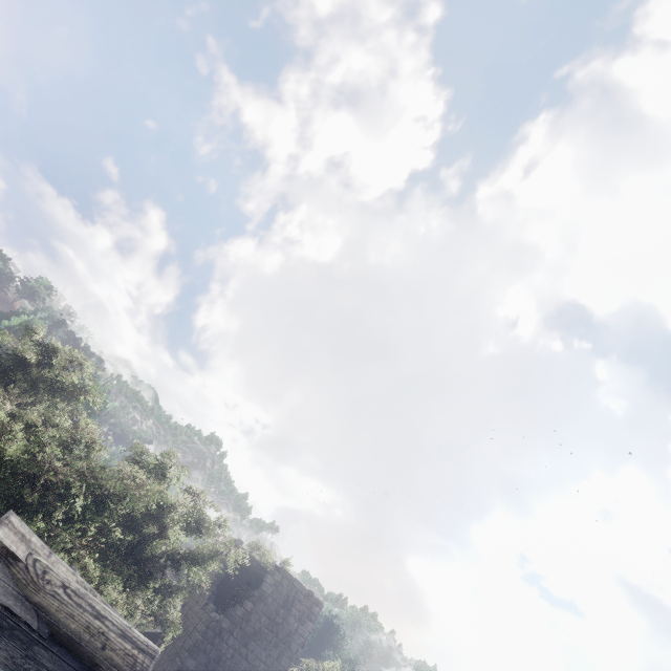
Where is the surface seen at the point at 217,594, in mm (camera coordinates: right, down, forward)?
(-8333, 18333, 23703)

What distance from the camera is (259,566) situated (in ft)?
69.2

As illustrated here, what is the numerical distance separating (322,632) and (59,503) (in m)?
45.0

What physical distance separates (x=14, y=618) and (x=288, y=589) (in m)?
22.3

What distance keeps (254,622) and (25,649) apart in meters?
21.4

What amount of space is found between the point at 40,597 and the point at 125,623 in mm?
956

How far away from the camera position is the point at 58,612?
3643 mm

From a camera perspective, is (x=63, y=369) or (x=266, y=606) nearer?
(x=63, y=369)

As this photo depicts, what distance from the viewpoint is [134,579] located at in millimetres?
11914

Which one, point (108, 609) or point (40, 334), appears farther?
point (40, 334)

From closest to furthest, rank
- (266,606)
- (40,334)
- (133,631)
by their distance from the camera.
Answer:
(133,631)
(40,334)
(266,606)

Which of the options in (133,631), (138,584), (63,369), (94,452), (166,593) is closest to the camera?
(133,631)

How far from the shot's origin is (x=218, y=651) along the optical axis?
1828 cm

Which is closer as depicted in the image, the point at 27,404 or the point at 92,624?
the point at 92,624

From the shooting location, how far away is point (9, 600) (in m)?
3.46

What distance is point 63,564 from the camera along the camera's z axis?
4141 mm

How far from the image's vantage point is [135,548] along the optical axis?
43.5ft

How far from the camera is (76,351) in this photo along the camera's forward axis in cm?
1683

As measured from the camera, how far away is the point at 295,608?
21.0 m

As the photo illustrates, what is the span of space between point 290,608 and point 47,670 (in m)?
22.3

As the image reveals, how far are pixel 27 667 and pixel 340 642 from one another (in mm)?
49992

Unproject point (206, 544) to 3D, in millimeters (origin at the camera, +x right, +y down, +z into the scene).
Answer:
(-5213, 8421, 13508)

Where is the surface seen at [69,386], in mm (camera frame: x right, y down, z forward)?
(-12372, 2367, 15617)
